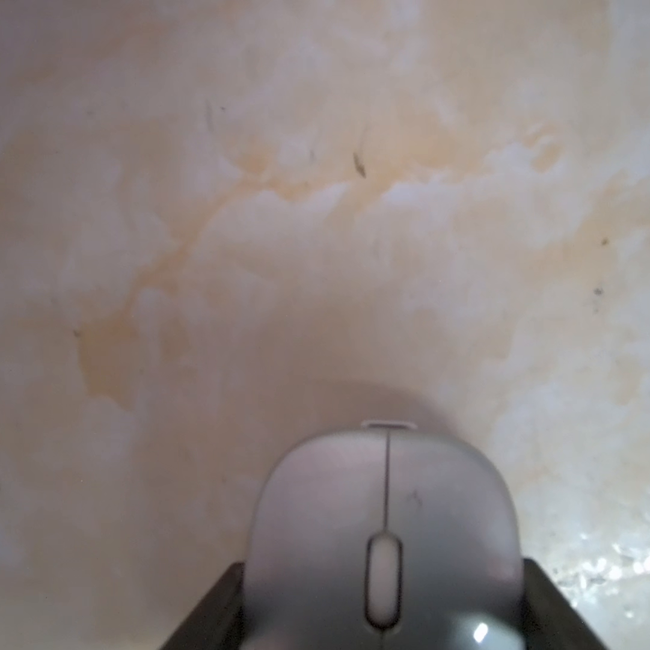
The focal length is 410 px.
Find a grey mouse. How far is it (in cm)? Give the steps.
Position in the image: (424, 640)
Edge pixels: (244, 571), (522, 571)
Apparent size = 522 − 244 = 278 px
True size ≈ 5.3 cm
Depth = focal length × true size / apparent size = 410 × 5.3 / 278 = 7.8 cm
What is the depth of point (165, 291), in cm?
9.0
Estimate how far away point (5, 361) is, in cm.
9.2
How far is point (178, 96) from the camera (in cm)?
8.7
